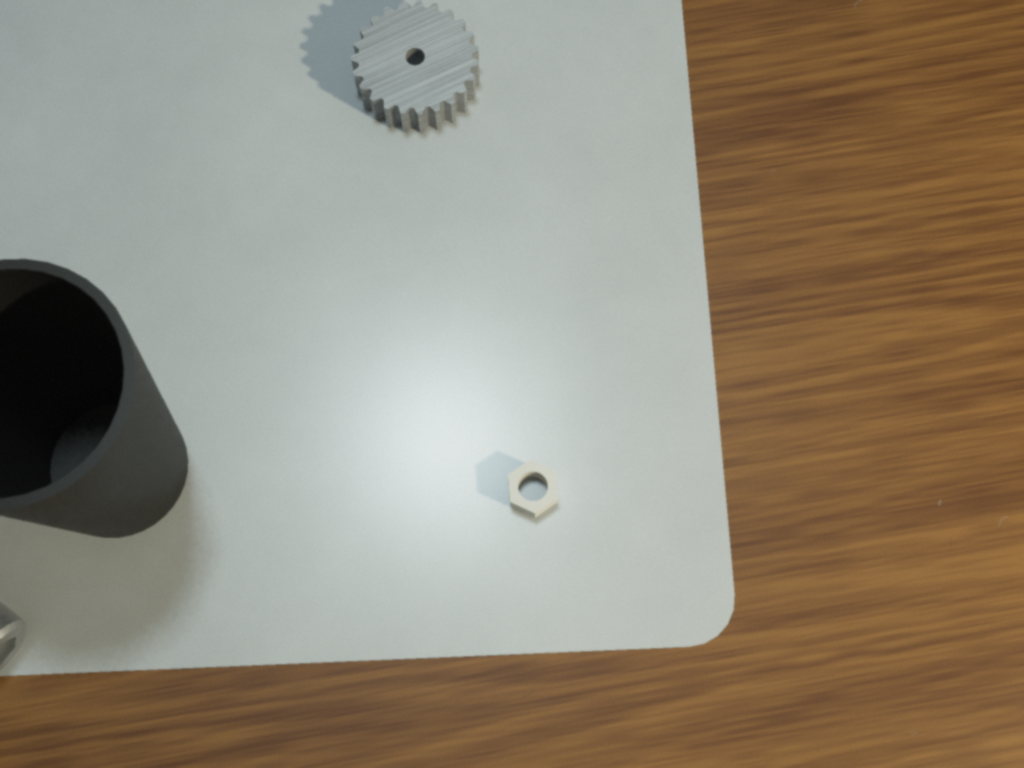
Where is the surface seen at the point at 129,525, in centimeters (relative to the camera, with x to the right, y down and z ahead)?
(-12.3, 4.6, 42.2)

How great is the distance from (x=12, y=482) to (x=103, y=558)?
46 millimetres

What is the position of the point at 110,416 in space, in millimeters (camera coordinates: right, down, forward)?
(-138, 11, 450)

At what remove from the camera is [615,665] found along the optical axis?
432mm

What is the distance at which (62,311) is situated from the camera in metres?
0.380

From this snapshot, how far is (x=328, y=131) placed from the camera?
48.5 centimetres

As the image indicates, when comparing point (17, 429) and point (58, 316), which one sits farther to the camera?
point (17, 429)

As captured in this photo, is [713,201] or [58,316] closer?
[58,316]

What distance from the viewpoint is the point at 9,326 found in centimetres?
38.4

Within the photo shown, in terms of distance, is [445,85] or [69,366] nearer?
[69,366]

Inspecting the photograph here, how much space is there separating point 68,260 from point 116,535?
0.105m

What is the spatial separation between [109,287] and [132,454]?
0.121m

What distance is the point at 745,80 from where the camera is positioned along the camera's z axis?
49.2cm

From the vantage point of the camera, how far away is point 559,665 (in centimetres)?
43.1

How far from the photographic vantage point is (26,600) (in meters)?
0.436

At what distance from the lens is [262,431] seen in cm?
45.3

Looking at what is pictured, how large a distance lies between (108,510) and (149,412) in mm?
38
